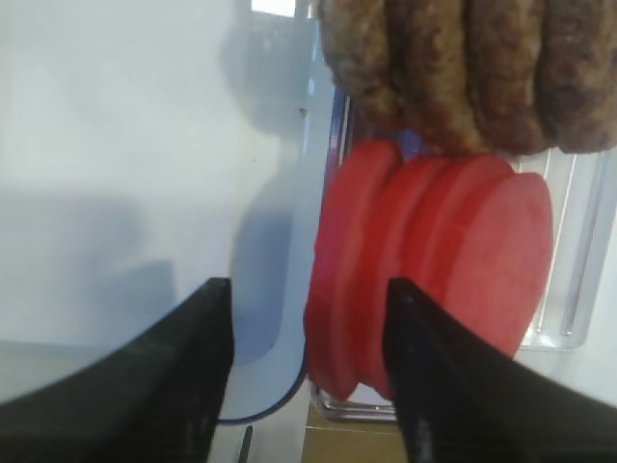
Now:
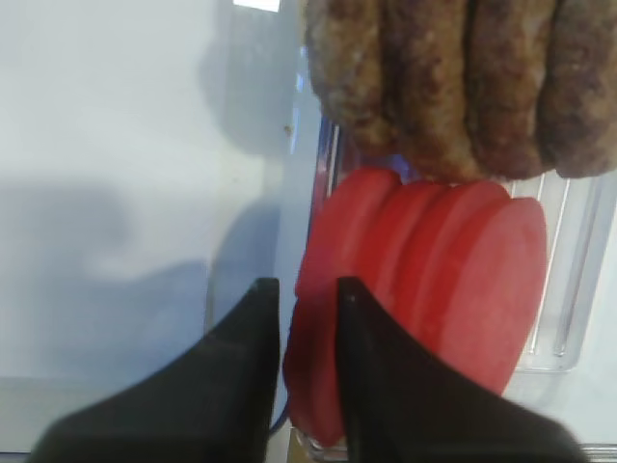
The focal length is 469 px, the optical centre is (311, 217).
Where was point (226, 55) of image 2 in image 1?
[245, 42]
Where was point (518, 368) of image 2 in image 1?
[525, 345]
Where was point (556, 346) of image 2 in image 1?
[564, 326]
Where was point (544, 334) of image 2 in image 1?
[551, 313]
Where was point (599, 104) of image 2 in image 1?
[593, 74]
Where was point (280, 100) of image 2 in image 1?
[295, 84]
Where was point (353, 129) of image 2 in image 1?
[362, 98]
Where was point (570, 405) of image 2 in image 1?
[579, 385]
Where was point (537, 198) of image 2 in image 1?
[543, 176]
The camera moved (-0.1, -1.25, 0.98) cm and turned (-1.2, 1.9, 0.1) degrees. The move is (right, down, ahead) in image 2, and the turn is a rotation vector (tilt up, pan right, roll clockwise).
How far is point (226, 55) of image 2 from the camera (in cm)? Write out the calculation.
Same point in image 1: (245, 42)
Lens distortion: small
Corrected for the turn = (245, 42) rotated by (1.2, -1.9, -0.1) degrees = (228, 30)
Parallax in y = 30 - 55 = -25 px
Pixels from centre = 30 - 217 = -187 px
Depth = (focal length * move down - pixels from centre * move ahead) / parallax = (469 * (-1.25) - (-187) * 0.98) / (-25) = (-586.25 - (-183.26)) / (-25) = -402.99 / (-25) = 16.1 cm
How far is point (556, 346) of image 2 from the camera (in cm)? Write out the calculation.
Same point in image 1: (564, 326)
Lens distortion: small
Corrected for the turn = (564, 326) rotated by (1.2, -1.9, -0.1) degrees = (543, 314)
Parallax in y = 314 - 346 = -32 px
Pixels from centre = 314 - 217 = 97 px
Depth = (focal length * move down - pixels from centre * move ahead) / parallax = (469 * (-1.25) - 97 * 0.98) / (-32) = (-586.25 - 95.06) / (-32) = -681.31 / (-32) = 21.3 cm
